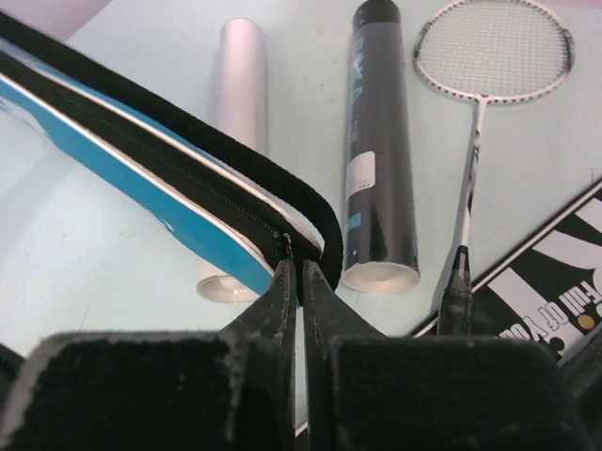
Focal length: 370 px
Operator: Of the surface at (92, 68) and the surface at (410, 131), which is a longer way from the camera?
Robot: The surface at (410, 131)
Operator: Need depth of the surface at (371, 58) from the camera.
Robot: 422 millimetres
Operator: How far away from the viewer does the surface at (399, 301) sit?
Robot: 338 millimetres
